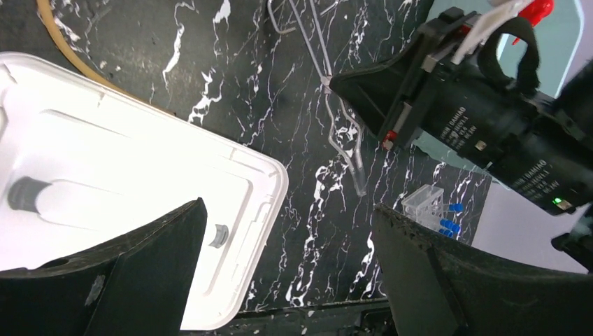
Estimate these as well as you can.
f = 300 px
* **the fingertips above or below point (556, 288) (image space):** above
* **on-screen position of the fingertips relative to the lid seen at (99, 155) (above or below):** below
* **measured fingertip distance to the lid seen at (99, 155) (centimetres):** 21.4
